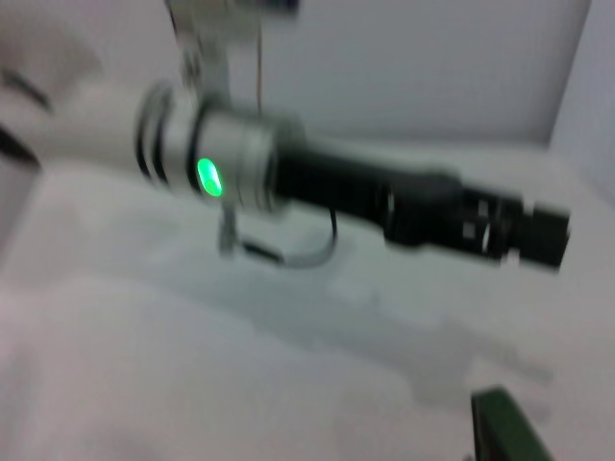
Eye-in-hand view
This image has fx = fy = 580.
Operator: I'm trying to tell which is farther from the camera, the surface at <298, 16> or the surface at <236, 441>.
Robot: The surface at <298, 16>.
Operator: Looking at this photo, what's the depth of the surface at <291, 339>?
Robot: 0.419 metres.
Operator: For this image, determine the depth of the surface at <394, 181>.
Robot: 0.267 metres.
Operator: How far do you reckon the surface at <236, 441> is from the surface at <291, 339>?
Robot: 0.095 metres.
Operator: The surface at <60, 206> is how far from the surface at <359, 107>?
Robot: 0.361 metres.
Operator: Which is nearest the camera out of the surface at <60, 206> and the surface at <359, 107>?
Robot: The surface at <60, 206>.
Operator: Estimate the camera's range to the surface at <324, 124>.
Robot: 0.717 metres.
